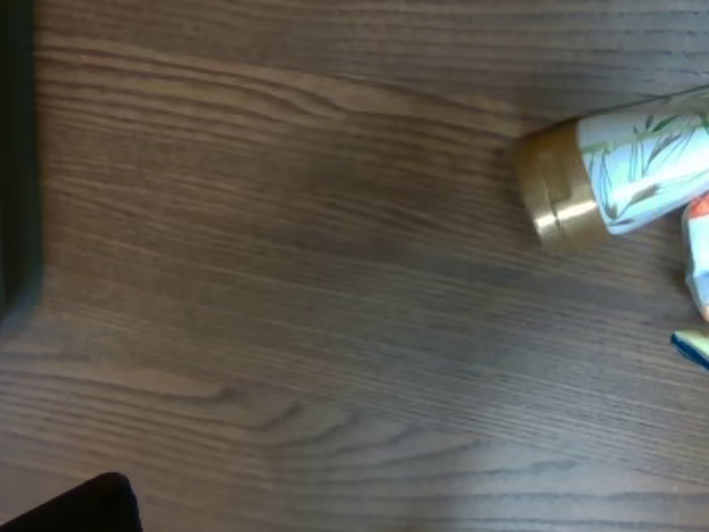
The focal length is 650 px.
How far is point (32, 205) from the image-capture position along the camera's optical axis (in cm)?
34.6

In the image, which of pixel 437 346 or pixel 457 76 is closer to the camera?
pixel 457 76

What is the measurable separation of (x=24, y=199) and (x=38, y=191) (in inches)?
0.44

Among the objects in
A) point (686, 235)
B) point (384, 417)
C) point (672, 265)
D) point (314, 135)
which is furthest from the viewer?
point (384, 417)

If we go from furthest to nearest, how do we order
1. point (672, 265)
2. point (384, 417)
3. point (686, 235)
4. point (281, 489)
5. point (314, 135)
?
1. point (281, 489)
2. point (384, 417)
3. point (314, 135)
4. point (672, 265)
5. point (686, 235)

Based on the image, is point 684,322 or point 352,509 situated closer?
point 684,322

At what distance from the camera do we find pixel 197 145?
318 millimetres

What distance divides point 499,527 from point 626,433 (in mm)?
86

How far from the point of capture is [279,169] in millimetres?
309

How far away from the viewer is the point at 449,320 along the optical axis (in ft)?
0.998

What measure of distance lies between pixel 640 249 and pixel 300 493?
8.71 inches

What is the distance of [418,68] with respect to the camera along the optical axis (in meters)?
0.277

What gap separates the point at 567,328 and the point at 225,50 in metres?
0.198

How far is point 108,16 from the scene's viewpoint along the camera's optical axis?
0.313 meters

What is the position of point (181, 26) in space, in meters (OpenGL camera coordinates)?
(-0.074, 0.106, -0.304)

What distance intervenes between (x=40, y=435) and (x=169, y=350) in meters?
0.106

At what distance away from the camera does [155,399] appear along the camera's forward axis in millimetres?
367

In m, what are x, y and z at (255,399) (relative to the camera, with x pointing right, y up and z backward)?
(-0.050, -0.070, -0.349)

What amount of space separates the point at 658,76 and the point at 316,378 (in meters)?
0.213

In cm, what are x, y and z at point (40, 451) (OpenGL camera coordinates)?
(-17.7, -10.7, -40.2)

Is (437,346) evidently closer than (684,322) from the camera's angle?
No

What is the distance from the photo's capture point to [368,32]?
27.9 cm

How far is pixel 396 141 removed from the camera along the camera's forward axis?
28.8 cm
